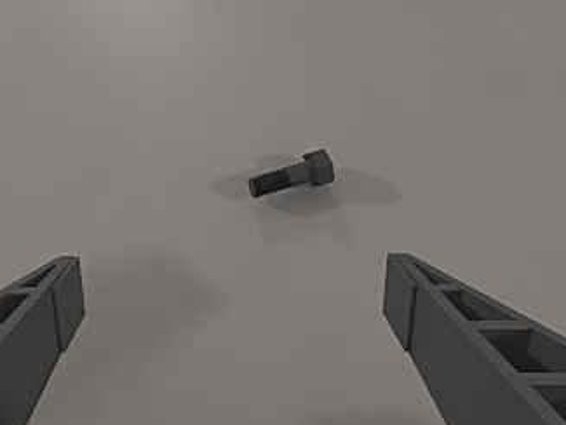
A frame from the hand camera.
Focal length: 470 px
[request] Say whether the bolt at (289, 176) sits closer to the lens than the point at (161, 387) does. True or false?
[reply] false
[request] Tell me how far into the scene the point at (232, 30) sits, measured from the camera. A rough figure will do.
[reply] I'd say 22cm.
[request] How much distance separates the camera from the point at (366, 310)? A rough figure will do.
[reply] 16cm.
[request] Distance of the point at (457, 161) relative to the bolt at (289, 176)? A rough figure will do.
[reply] About 7cm apart.
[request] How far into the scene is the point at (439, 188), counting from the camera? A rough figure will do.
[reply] That's 18cm.
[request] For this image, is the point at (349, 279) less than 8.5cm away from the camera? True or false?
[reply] false
